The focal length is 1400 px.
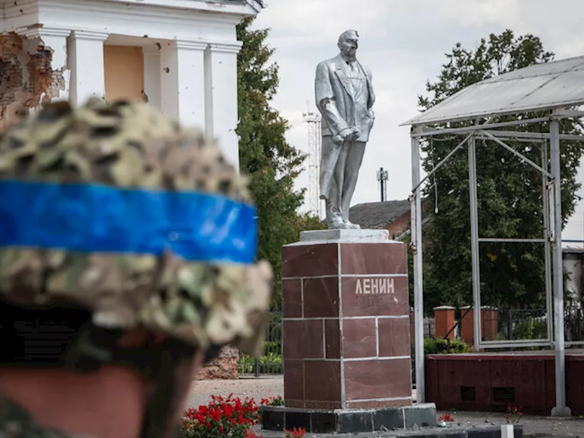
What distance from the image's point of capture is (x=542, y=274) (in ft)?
127

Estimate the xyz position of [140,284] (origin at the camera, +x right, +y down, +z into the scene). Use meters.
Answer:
(-0.13, 0.06, 1.19)

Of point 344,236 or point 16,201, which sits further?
point 344,236

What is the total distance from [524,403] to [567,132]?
21.1 m

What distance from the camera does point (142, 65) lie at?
2758cm

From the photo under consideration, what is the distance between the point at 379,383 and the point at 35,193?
14.4 m

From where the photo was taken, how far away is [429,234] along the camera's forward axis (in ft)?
138

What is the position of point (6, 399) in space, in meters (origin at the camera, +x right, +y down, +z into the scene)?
(-0.25, 0.16, 1.22)

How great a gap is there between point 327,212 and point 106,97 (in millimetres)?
11306

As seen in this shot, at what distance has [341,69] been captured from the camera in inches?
639

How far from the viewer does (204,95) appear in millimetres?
27715

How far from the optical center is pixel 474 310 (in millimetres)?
21223

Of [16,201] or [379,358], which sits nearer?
[16,201]

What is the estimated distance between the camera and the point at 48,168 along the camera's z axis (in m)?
1.20

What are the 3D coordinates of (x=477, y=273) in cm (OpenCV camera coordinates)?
(287, 84, 2170)

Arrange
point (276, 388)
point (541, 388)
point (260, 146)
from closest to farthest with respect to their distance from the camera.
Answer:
point (541, 388), point (276, 388), point (260, 146)

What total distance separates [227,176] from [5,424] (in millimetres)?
298

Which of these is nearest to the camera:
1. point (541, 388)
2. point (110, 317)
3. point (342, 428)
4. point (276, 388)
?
point (110, 317)

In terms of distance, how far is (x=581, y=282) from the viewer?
5032 centimetres

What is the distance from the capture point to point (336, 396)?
15.1 metres

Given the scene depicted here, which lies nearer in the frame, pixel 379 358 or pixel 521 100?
pixel 379 358

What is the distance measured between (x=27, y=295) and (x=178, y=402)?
0.65ft

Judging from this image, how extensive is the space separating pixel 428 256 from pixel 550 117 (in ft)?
76.4
